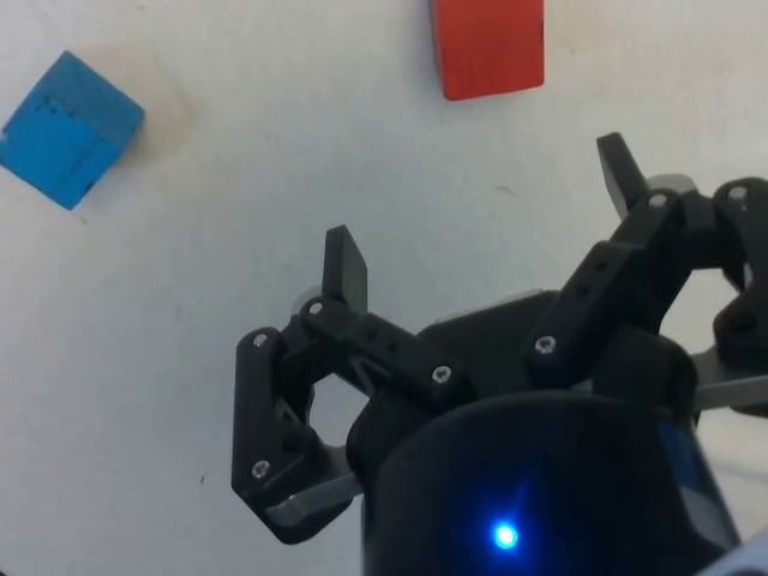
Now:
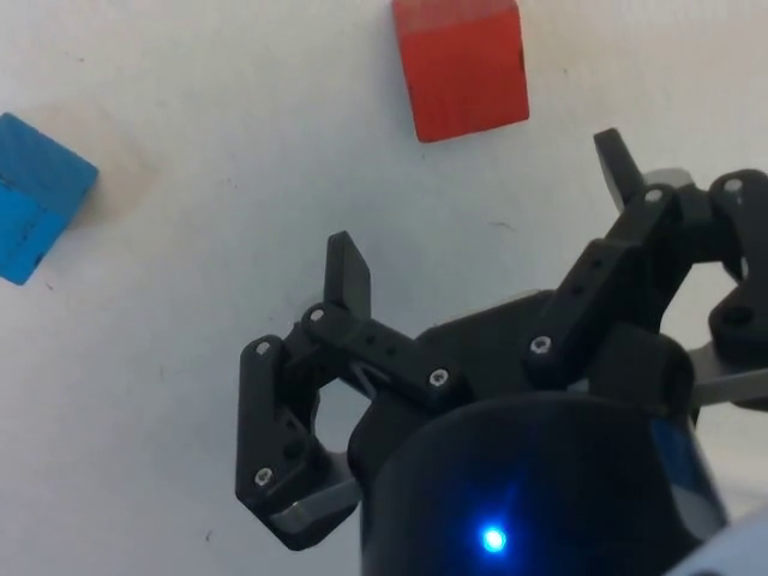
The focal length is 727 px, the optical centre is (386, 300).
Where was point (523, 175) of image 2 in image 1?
[530, 145]
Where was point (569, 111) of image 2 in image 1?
[575, 87]
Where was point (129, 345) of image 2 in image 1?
[152, 283]
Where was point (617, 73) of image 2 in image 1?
[620, 56]
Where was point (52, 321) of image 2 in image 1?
[83, 255]
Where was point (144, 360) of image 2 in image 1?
[165, 300]
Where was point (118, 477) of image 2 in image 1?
[127, 415]
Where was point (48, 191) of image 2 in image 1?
[104, 123]
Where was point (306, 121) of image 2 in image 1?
[339, 80]
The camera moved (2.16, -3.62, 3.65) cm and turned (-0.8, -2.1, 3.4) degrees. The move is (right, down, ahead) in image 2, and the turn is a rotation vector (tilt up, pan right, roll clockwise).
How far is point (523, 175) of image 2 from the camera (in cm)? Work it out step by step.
Match in image 1: (530, 145)
Lens distortion: small
Without the rotation = (530, 145) rotated by (0.8, 2.1, -3.4) degrees = (549, 124)
Parallax in y = 124 − 175 = -51 px
Pixels from centre = 124 − 300 = -176 px
Depth = (focal length × move down − pixels from centre × move ahead) ÷ parallax = (727 × (-3.62) − (-176) × 3.65) ÷ (-51) = (-2631.74 − (-642.4)) ÷ (-51) = -1989.34 ÷ (-51) = 39.0 cm
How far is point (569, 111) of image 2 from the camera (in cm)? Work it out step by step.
Match in image 1: (575, 87)
Lens distortion: small
Without the rotation = (575, 87) rotated by (0.8, 2.1, -3.4) degrees = (591, 62)
Parallax in y = 62 − 111 = -49 px
Pixels from centre = 62 − 300 = -238 px
Depth = (focal length × move down − pixels from centre × move ahead) ÷ parallax = (727 × (-3.62) − (-238) × 3.65) ÷ (-49) = (-2631.74 − (-868.7)) ÷ (-49) = -1763.04 ÷ (-49) = 36.0 cm
